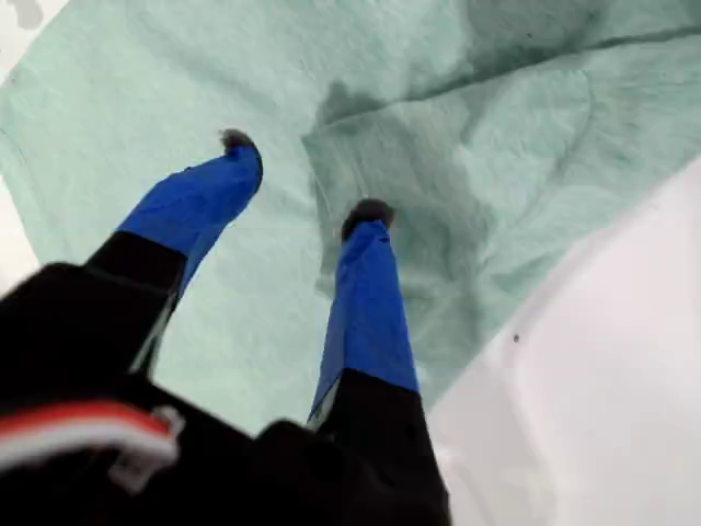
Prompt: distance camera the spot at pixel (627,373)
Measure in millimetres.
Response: about 276 mm

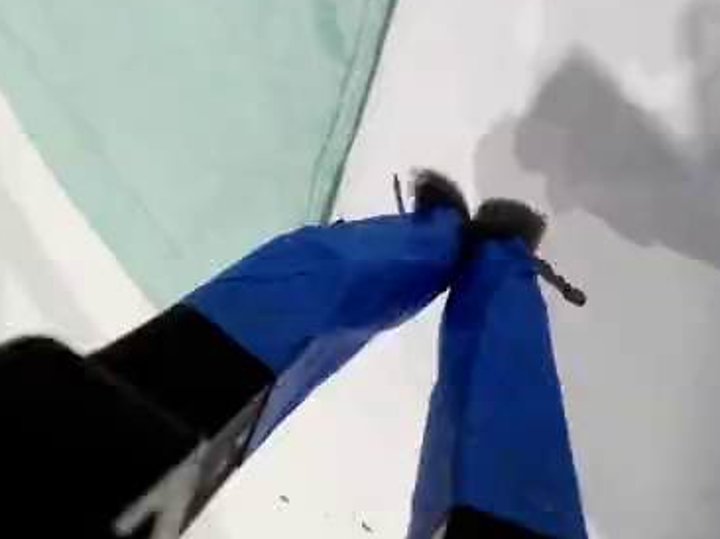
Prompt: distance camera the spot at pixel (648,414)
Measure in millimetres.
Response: about 213 mm

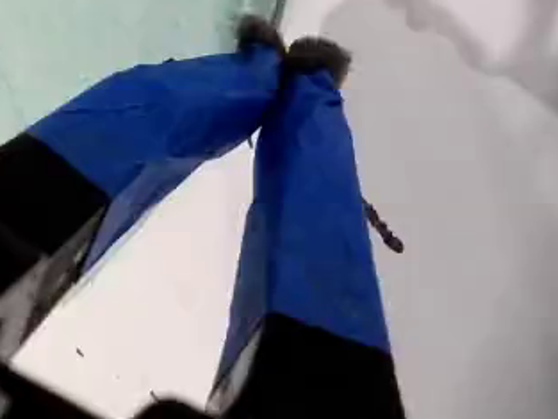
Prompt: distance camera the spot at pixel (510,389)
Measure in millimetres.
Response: about 227 mm

